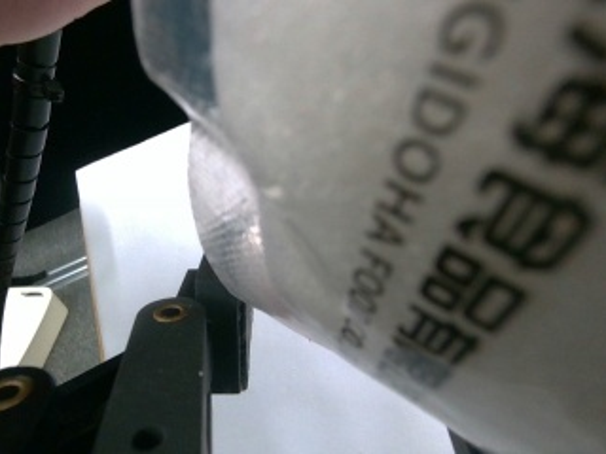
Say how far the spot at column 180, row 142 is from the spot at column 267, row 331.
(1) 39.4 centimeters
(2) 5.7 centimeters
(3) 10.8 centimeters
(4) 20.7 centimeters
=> 4
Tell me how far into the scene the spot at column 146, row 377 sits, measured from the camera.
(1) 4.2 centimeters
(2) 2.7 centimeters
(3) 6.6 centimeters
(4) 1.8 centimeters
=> 3
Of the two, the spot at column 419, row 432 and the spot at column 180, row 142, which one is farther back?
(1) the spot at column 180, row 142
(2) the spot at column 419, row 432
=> 1
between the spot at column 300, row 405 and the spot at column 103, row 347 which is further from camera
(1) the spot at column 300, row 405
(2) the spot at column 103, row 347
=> 2
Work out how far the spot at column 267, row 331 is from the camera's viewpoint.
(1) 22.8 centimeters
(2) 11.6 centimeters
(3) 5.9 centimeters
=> 1
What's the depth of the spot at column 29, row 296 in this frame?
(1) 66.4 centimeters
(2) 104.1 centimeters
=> 2
